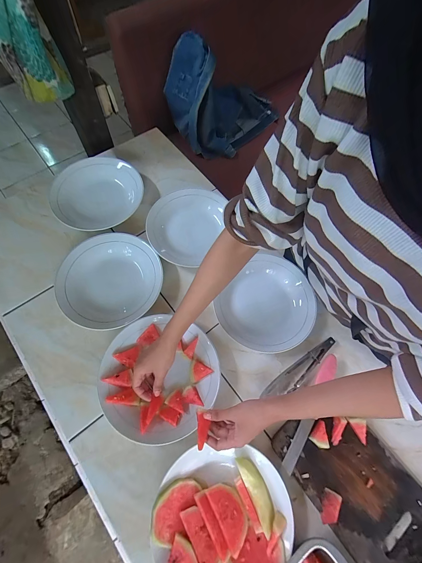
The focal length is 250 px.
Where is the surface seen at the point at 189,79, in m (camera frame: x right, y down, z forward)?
(-0.086, -0.801, 0.978)

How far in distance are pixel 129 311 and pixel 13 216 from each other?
0.41 m

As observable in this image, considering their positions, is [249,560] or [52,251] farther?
[52,251]

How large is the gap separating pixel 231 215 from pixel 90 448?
47.9 cm

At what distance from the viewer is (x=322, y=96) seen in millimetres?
217

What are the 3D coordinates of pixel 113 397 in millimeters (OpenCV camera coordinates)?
(-180, 213, 453)

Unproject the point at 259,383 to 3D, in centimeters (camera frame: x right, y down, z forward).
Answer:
(10.1, 21.1, 51.0)

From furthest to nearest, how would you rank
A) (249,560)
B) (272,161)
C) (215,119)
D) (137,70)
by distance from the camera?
(215,119), (137,70), (249,560), (272,161)

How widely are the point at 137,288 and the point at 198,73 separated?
941mm

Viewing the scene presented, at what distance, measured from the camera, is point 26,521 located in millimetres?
1055

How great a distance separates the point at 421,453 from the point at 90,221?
0.87m

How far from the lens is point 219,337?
545 millimetres

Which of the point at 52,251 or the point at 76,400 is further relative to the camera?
the point at 52,251

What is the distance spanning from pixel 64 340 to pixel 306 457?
0.53 m

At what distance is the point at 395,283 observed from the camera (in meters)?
0.24

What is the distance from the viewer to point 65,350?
511 mm

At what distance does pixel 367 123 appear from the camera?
196 mm

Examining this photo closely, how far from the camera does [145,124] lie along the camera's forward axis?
3.941 ft

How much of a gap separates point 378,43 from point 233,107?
1.20 m

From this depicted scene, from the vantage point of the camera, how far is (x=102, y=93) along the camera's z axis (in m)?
0.68

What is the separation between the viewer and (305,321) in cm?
53.2

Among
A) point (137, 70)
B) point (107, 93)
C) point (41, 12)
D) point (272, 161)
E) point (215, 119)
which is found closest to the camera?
point (272, 161)

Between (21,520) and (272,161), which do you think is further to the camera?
(21,520)
